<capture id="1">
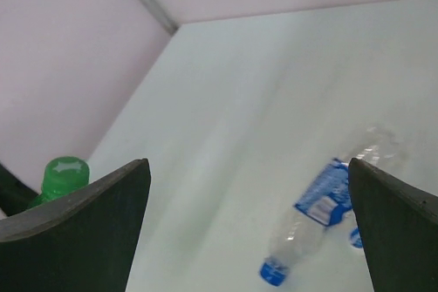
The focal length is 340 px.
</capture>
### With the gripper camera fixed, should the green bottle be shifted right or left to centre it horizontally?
Right

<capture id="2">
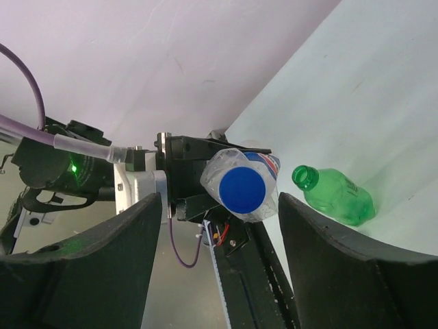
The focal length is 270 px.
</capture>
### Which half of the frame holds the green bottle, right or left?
Right

